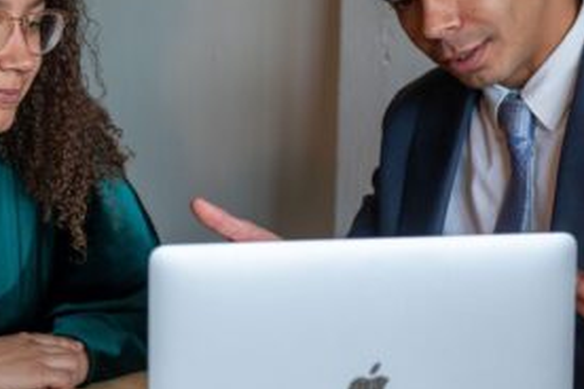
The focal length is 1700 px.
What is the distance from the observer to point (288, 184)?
353 centimetres

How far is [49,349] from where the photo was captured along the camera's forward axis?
203cm

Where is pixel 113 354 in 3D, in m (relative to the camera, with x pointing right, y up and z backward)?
(-0.23, -0.20, -2.14)

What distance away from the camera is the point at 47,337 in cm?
208

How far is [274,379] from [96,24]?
2.54 meters

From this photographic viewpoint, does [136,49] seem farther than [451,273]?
Yes

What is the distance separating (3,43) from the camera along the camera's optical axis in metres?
2.09

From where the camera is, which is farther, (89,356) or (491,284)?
(89,356)

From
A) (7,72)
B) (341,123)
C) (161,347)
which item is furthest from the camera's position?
(341,123)

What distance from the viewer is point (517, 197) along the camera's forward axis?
2304 millimetres

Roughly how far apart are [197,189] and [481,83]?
1458 millimetres

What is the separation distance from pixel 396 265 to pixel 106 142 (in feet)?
3.45

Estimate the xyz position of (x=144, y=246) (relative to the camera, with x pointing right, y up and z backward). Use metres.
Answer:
(-0.20, -0.07, -2.28)

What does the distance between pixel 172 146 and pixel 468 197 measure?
4.51ft

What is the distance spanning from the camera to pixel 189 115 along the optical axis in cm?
368

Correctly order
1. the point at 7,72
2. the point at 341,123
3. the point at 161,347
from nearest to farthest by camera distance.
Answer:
the point at 161,347, the point at 7,72, the point at 341,123

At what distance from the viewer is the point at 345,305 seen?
52.7 inches

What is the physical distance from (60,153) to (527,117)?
0.64 m

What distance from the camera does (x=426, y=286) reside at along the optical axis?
1.36 metres

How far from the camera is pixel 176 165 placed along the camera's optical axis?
12.2 feet

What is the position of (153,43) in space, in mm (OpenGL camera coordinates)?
(-306, 334, -3749)

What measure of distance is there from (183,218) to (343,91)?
59cm

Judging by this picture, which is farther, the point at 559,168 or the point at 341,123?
the point at 341,123
